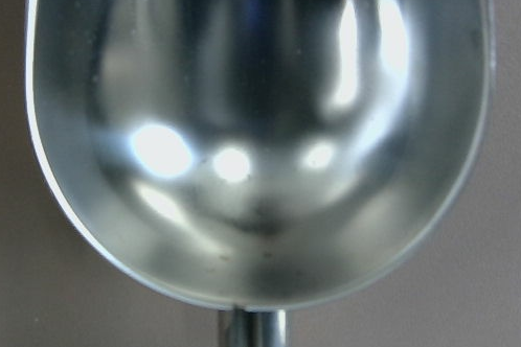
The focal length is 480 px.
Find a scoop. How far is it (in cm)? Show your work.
Pixel: (259, 67)
Opposite edges: (35, 144), (477, 144)
Apparent size = 477 - 35 = 442 px
Actual size ≈ 11.6 cm
Distance = focal length × actual size / apparent size = 480 × 11.6 / 442 = 12.6 cm
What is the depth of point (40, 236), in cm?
16.1
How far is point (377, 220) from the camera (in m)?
0.12
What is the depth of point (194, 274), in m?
0.12
